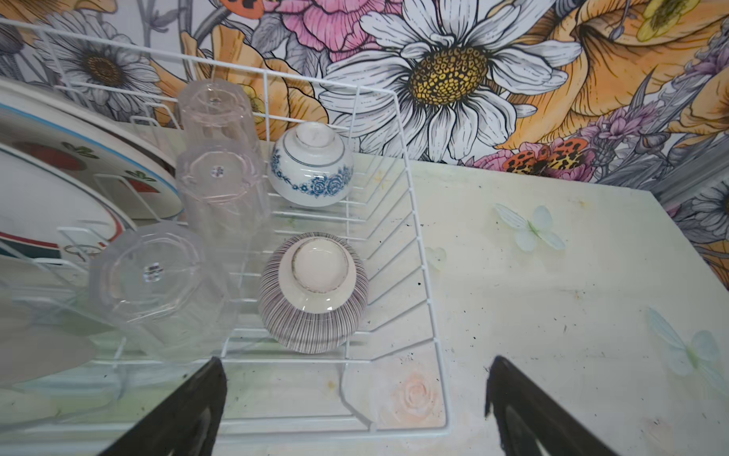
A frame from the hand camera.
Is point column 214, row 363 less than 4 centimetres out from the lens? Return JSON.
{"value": false}

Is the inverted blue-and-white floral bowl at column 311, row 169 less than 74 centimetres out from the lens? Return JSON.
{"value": true}

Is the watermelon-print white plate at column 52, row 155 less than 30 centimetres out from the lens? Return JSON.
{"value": true}

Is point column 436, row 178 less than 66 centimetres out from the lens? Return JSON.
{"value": true}

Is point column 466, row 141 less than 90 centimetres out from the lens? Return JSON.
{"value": true}

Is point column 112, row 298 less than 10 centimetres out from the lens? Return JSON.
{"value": false}

